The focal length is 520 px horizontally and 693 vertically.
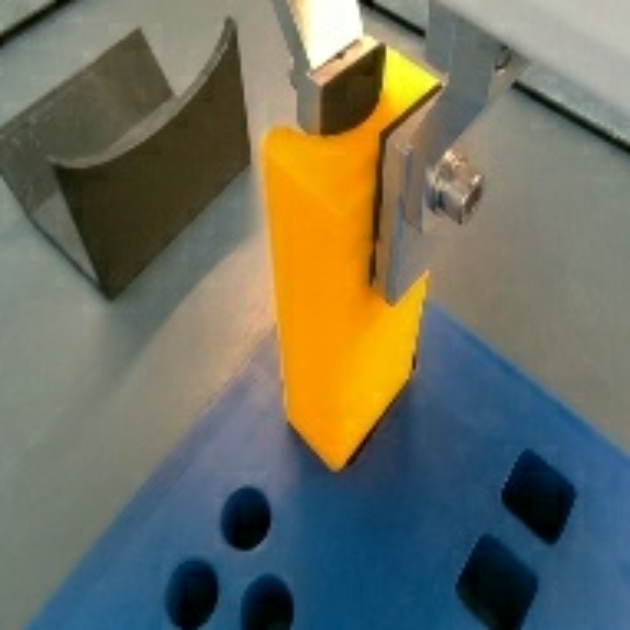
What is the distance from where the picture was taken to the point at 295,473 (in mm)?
195

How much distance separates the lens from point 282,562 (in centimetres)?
17.9

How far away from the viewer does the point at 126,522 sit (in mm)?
187

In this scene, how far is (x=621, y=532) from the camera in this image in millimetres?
179

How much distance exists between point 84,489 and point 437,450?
16.6 cm

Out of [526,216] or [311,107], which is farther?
[526,216]

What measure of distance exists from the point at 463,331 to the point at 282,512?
0.320 ft

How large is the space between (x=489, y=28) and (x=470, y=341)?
0.156m

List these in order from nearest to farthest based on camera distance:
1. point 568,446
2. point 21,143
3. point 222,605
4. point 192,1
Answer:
point 222,605, point 568,446, point 21,143, point 192,1

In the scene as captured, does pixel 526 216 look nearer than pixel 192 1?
Yes

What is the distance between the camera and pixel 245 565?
0.586 ft

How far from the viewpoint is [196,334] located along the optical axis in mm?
288

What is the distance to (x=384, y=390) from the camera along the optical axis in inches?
7.58

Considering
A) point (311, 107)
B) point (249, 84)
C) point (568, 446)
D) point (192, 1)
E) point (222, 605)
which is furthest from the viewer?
point (192, 1)

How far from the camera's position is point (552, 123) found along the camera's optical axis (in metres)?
0.366

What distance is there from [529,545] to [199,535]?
118mm

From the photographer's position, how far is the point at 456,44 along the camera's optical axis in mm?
100

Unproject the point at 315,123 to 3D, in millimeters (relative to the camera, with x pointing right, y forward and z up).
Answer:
(0, 128, 35)

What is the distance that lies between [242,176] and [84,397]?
5.73 inches

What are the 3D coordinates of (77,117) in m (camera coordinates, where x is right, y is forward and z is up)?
(-0.152, 0.340, 0.095)

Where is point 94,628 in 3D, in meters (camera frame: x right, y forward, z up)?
(-0.073, 0.170, -0.078)

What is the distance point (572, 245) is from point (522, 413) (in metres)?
0.146
